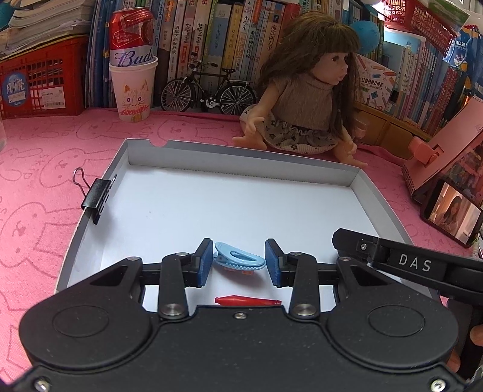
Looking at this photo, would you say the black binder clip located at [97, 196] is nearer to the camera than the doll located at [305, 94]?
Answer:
yes
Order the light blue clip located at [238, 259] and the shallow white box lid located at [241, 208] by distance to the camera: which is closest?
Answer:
the light blue clip
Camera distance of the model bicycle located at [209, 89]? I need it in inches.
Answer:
14.7 inches
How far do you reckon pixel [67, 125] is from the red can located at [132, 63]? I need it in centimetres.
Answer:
16.0 centimetres
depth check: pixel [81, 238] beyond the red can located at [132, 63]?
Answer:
no
